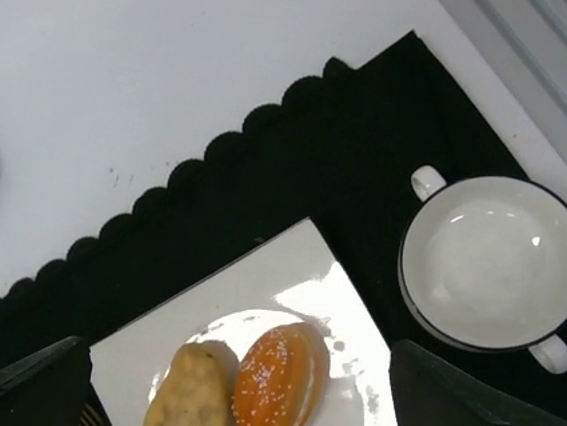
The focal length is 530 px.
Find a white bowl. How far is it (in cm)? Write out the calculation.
Location: (494, 263)
Edges: (494, 176), (494, 350)
Apparent size = 350 - 176 = 174 px
Physical size ~ 10.6 cm
Distance from the camera = focal length * physical size / apparent size = 530 * 10.6 / 174 = 32.3 cm
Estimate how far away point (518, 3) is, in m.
0.380
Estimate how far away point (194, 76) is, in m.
0.444
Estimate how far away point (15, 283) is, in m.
0.461
